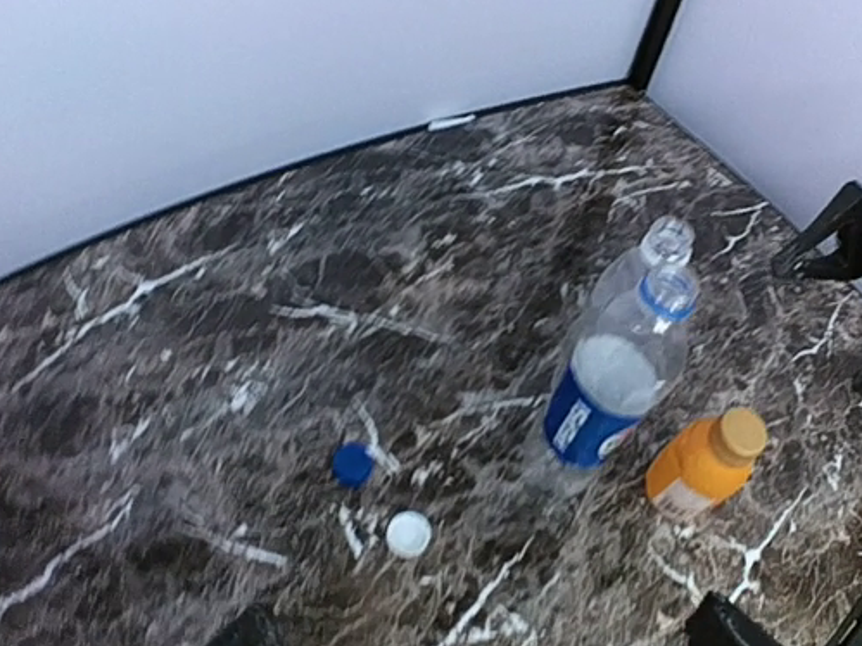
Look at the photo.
To keep the labelled bottle at pixel x=629, y=353 from colliding with the blue cap at pixel x=353, y=465, which sideways direction in the image should it not be moved, left or right?
a. left b. right
Answer: a. left
Two claims: the orange bottle at pixel x=702, y=468 is to the left of the white cap at pixel x=410, y=529, or the orange bottle at pixel x=702, y=468 is to the right of the white cap at pixel x=410, y=529, from the camera's view. Which direction appears in the true claim: right or left?
a. right b. left
Answer: a. right
To extend this photo's scene beyond the white cap at pixel x=410, y=529, continuing away from the gripper, should I add canvas on the right or left edge?
a. left b. right
Answer: a. left
With sorted(objs, key=lambda o: o.x), would the orange bottle at pixel x=702, y=468 appear after or before a detection at the image's centre column?
a. after b. before
Answer: a. after
Treating the picture as a map oriented with north at the top, which is further south: the orange bottle at pixel x=702, y=468 or the labelled bottle at pixel x=629, y=353?
a. the orange bottle b. the labelled bottle
Answer: a. the orange bottle
In a left-right flipped copy of this image, is the gripper to the right or left of the blue cap at pixel x=353, y=465?
a. right b. left
Answer: b. left
